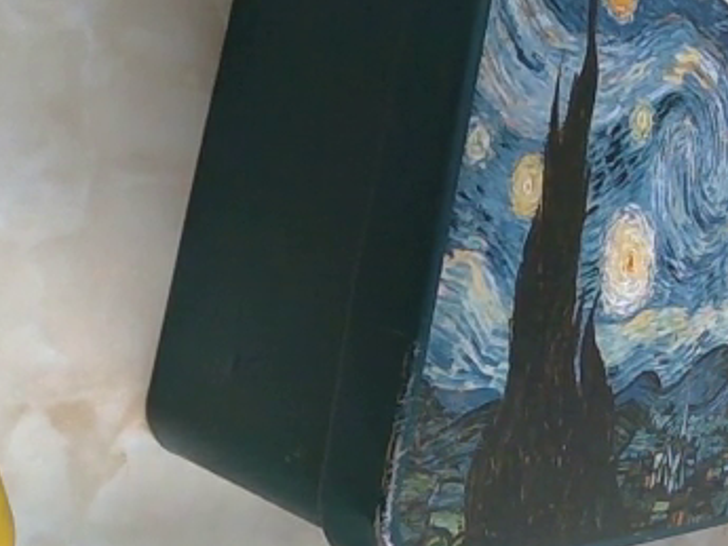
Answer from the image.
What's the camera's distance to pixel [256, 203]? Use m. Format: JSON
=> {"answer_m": 0.165}
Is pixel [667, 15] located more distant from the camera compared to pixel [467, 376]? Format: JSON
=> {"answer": true}
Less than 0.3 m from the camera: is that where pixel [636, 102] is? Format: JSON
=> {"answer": true}
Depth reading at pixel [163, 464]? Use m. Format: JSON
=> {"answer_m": 0.187}
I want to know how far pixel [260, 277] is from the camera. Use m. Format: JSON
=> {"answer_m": 0.160}
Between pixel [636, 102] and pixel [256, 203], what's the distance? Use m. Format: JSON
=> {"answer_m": 0.079}
